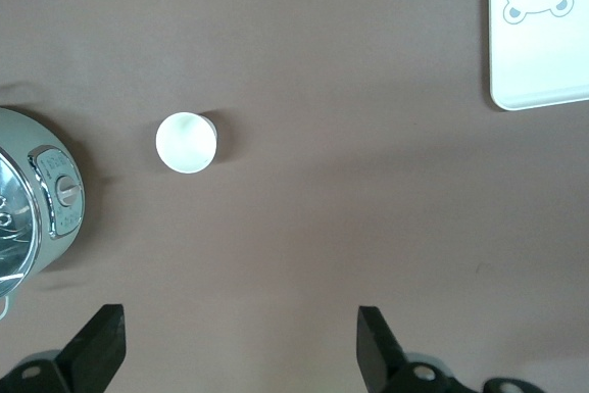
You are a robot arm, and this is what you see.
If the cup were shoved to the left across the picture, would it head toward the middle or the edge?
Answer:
the edge
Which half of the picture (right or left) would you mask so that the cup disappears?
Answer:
left
